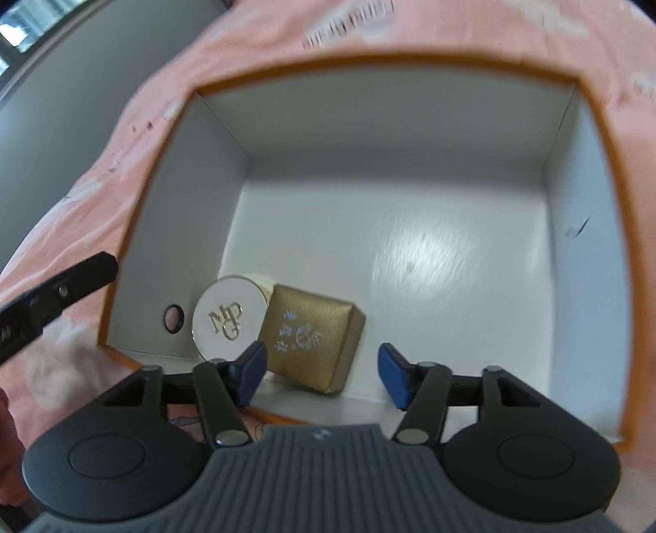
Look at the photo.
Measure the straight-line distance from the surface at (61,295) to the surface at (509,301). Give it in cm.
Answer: roughly 29.4 cm
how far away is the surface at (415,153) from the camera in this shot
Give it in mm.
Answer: roughly 250 mm
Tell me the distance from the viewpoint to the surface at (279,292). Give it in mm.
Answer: roughly 220 mm
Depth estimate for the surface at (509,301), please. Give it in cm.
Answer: roughly 20.5 cm
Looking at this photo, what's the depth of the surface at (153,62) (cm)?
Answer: roughly 114.3 cm
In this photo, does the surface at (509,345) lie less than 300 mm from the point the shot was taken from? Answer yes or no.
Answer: yes
